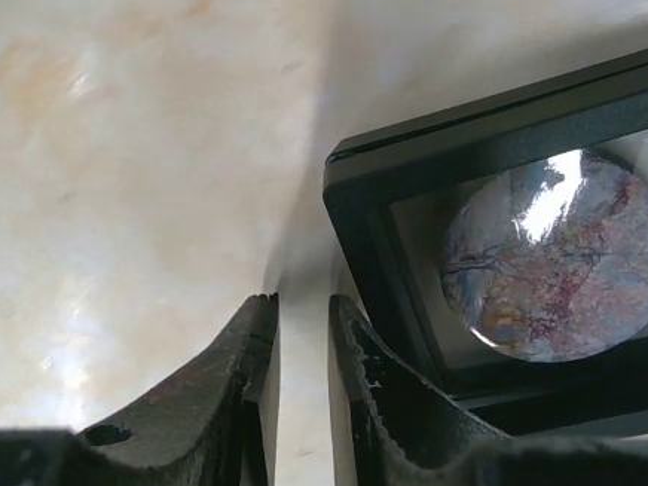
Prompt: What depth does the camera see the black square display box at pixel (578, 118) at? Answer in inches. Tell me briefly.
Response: From the lens, the black square display box at pixel (578, 118) is about 4.1 in away.

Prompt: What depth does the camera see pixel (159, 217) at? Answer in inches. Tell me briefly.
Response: From the lens, pixel (159, 217) is about 5.9 in away.

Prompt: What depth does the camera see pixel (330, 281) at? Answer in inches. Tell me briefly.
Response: From the lens, pixel (330, 281) is about 5.9 in away.

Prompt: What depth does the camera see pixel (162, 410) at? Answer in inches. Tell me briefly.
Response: From the lens, pixel (162, 410) is about 3.2 in away.

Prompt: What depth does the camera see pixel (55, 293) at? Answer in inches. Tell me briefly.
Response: From the lens, pixel (55, 293) is about 6.6 in away.

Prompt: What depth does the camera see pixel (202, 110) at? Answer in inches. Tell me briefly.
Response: From the lens, pixel (202, 110) is about 5.3 in away.

